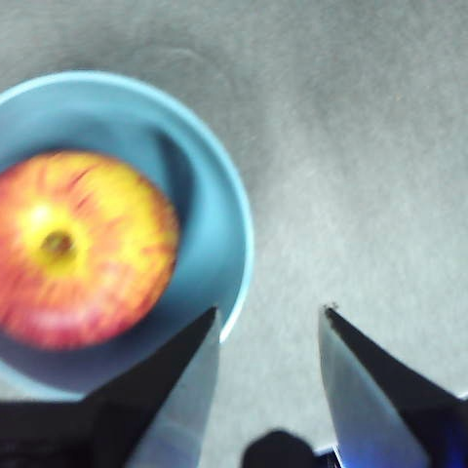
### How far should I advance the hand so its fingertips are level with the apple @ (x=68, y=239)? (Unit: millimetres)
Roughly 28 mm.

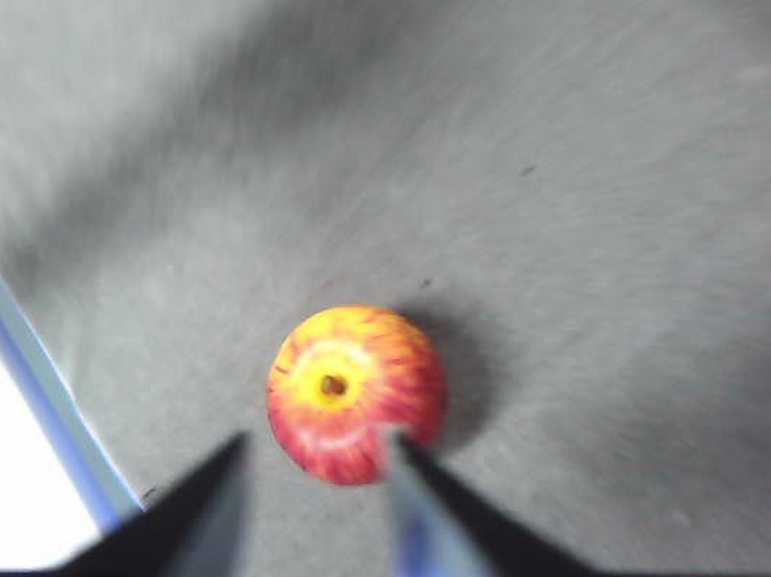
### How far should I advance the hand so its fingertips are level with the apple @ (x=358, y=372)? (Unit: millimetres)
Roughly 108 mm.

